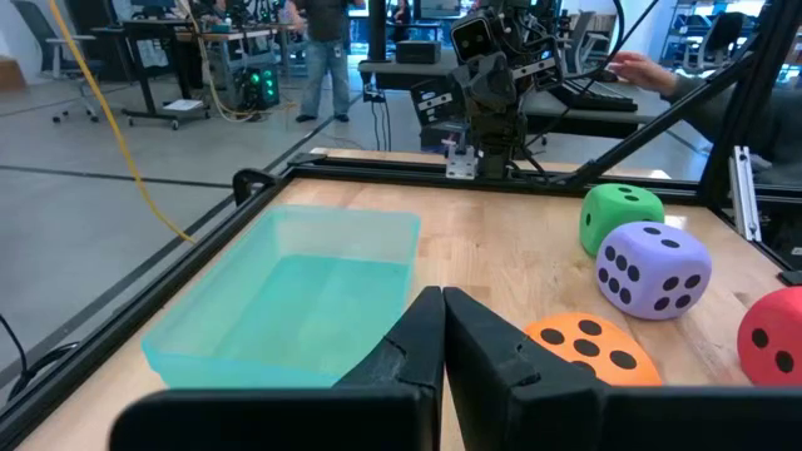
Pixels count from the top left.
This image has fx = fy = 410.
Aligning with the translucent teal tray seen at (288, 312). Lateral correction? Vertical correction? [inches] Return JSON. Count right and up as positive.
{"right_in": -5.2, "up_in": -6.7}
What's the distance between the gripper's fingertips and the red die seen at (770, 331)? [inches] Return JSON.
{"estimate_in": 14.5}
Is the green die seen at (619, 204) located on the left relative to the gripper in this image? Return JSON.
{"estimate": false}
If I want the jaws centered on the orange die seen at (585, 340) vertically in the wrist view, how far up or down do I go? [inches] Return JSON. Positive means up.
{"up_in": -4.5}
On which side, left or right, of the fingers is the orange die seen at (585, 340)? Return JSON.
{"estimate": "right"}
